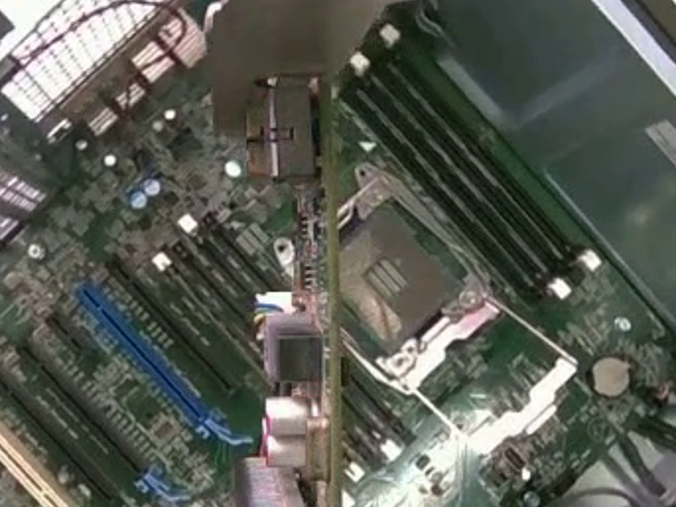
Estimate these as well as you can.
<question>Distance of the bare CPU socket located at (412,275) from the lens? Report lengths in cm. A rough figure will do.</question>
<answer>40 cm</answer>
<question>How far is the motherboard located at (205,344) from me, looking through this camera? Report lengths in cm. A rough figure will do.</question>
<answer>38 cm</answer>
<question>Is pixel (79,200) less than 26 cm away from where the picture was taken?</question>
<answer>no</answer>
<question>What is the distance between the camera and pixel (363,454)? Report lengths in cm. A rough figure will do.</question>
<answer>39 cm</answer>
